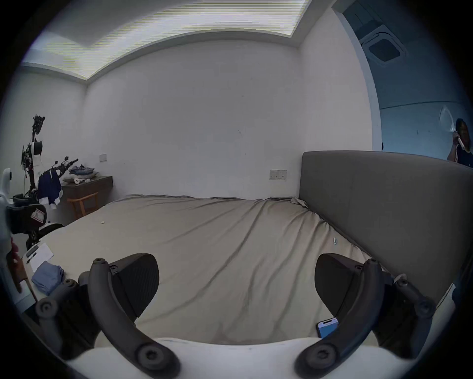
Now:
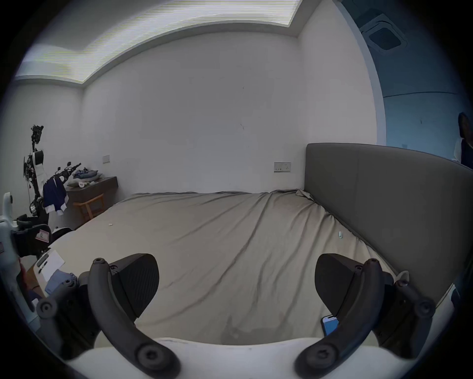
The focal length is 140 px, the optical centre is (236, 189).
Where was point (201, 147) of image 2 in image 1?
[198, 151]
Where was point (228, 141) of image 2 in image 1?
[225, 146]
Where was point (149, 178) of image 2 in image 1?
[145, 180]
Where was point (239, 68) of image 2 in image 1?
[239, 76]
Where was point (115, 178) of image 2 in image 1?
[111, 177]
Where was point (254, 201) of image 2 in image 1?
[248, 207]
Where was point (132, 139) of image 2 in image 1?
[130, 140]
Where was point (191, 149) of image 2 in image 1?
[187, 153]
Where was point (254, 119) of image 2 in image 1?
[251, 126]
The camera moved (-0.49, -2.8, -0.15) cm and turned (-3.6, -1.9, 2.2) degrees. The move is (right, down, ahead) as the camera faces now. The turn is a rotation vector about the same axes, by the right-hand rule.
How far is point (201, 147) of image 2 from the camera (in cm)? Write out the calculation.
Match in image 1: (198, 151)
Lens distortion: small
Corrected for the turn = (198, 151) rotated by (3.6, 1.9, -2.2) degrees = (201, 143)
Disparity in y = 143 - 147 = -4 px, too small to triangulate
Estimated depth ≈ 130.6 cm
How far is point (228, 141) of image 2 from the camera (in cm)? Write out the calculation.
Match in image 1: (225, 146)
Lens distortion: small
Corrected for the turn = (225, 146) rotated by (3.6, 1.9, -2.2) degrees = (228, 137)
Disparity in y = 137 - 141 = -4 px, too small to triangulate
Estimated depth ≈ 128.6 cm
